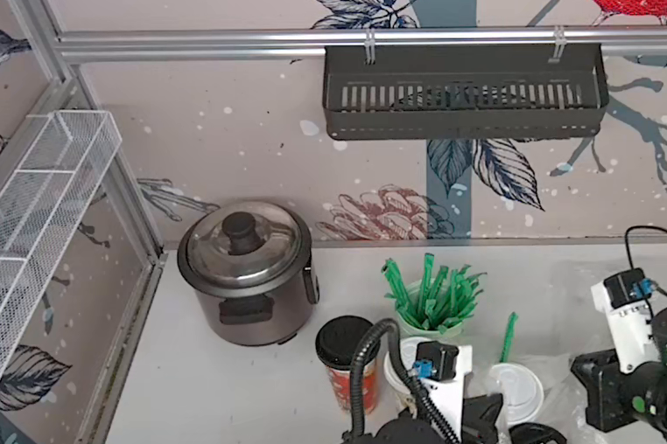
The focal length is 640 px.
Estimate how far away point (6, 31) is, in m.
0.88
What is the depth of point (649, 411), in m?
0.57
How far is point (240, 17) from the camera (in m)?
0.94
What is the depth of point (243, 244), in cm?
97.3
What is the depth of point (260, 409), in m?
1.01
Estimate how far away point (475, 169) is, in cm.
116.7
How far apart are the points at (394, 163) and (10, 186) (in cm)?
59.4
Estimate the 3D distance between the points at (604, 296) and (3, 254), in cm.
72.2
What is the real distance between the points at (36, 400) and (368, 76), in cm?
68.5
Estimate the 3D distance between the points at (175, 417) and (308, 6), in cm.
66.2
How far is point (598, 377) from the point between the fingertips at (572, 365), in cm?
11.1
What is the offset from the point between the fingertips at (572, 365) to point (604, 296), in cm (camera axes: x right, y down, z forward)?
1.0, -7.6, -8.9
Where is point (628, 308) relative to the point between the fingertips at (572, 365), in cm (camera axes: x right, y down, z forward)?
2.4, -6.5, -11.6
